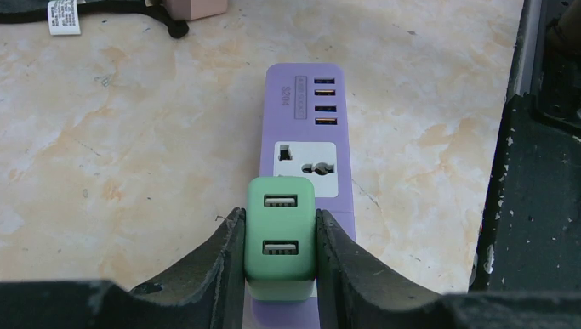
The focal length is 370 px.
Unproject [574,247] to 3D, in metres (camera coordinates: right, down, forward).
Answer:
(0.172, 0.051, 0.224)

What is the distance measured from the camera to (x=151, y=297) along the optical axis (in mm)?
66

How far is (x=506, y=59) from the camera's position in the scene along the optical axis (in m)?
0.310

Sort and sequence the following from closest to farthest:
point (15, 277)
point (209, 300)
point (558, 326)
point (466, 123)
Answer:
1. point (558, 326)
2. point (209, 300)
3. point (15, 277)
4. point (466, 123)

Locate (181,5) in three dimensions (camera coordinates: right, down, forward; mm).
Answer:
(-81, -118, 272)

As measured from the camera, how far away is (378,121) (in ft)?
0.855

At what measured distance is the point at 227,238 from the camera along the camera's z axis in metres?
0.108

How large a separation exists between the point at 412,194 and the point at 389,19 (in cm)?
16.7

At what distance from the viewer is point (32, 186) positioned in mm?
207

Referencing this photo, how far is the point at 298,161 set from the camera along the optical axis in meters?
0.197

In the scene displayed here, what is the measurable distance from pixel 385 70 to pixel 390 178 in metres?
0.095

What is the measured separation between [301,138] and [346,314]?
0.147 meters

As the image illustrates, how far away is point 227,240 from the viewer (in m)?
0.107

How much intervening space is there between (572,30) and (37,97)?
397 millimetres

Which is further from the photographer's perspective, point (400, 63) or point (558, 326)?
point (400, 63)

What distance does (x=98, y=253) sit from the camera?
192 millimetres

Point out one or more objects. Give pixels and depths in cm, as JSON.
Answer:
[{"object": "black rail", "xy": [561, 187], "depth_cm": 24.6}, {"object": "purple power strip", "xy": [305, 128], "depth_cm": 21.0}, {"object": "mint green plug", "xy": [280, 239], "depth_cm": 12.8}]
